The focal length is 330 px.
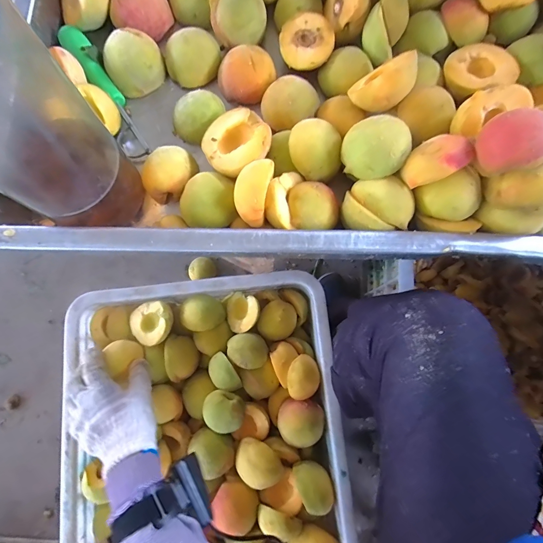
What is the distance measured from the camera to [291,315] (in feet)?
1.54

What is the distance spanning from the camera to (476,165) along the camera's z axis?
286 millimetres

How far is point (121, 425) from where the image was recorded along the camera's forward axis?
34.4cm

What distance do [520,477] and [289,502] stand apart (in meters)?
0.28

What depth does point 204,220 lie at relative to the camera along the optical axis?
1.052ft

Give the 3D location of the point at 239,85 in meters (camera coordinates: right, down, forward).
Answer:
(-0.035, -0.201, 0.361)

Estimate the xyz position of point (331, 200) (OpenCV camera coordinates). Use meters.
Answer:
(0.056, -0.066, 0.310)

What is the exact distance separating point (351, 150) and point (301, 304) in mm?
248

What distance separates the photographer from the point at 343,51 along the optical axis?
14.00 inches

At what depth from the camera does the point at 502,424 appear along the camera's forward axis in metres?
0.27

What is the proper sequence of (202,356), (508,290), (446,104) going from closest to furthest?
(446,104) → (202,356) → (508,290)

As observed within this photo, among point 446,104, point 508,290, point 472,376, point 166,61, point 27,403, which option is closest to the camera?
point 472,376

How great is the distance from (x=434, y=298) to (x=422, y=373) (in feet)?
0.22

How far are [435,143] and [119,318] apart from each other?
0.45m

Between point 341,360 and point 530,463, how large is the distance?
184mm

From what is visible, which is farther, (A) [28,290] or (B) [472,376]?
(A) [28,290]

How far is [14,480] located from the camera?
2.250 ft

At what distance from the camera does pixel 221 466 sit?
0.43 metres

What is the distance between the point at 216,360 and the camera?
0.45 m

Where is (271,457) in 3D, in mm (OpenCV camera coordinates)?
(-1, 241, 420)

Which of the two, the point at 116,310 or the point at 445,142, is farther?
the point at 116,310

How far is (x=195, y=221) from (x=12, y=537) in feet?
2.66

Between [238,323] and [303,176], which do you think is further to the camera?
[238,323]
